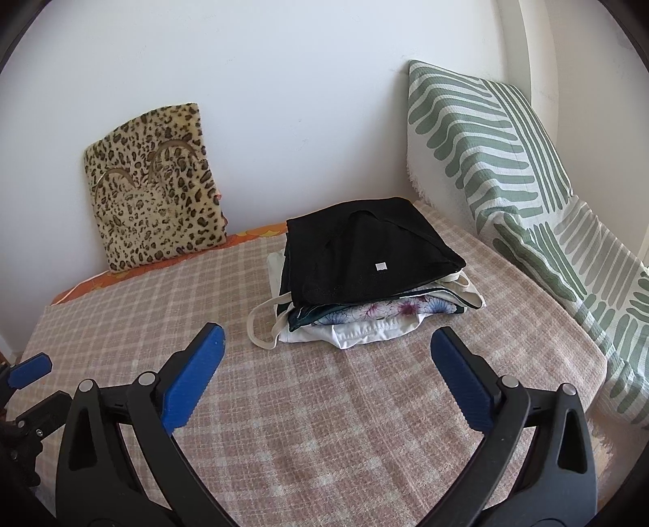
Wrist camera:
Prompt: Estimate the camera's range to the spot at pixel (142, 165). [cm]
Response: approx. 44.4 centimetres

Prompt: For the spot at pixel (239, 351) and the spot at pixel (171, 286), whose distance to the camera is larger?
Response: the spot at pixel (171, 286)

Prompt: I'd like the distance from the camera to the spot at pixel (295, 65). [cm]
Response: approx. 48.4 centimetres

